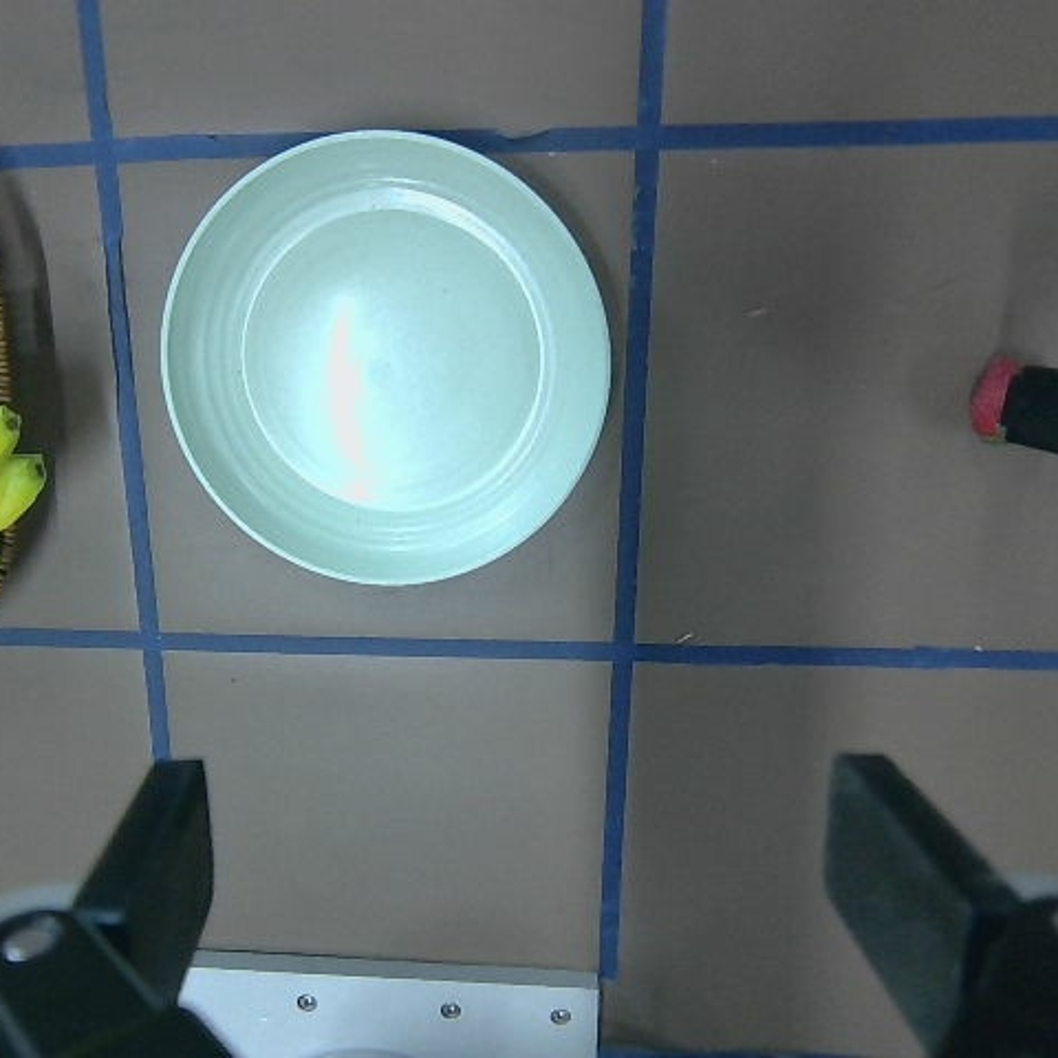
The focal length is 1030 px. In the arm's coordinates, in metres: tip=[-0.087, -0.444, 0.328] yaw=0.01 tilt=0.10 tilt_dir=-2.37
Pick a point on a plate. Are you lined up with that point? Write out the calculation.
Plate: at (389, 351)
Going straight down, the gripper lands at: (537, 417)
Offset right in the image: about -0.067 m
Offset up in the image: about 0.030 m
Image right, in the arm's axes = (cos(yaw), sin(yaw)) = (cos(0.01), sin(0.01)) = (1.000, 0.010)
Image up, in the arm's axes = (-sin(yaw), cos(yaw)) = (-0.010, 1.000)
Move = offset right * image right + offset up * image up = -0.067 * (1.000, 0.010) + 0.030 * (-0.010, 1.000) = (-0.067, 0.029) m
Goal = tip + move = (-0.087, -0.444) + (-0.067, 0.029) = (-0.154, -0.415) m
Length of the move = sqrt((-0.067)^2 + 0.029^2) = 0.073 m
Lined up (within 0.02 m)? 0.073 >= 0.02, so no
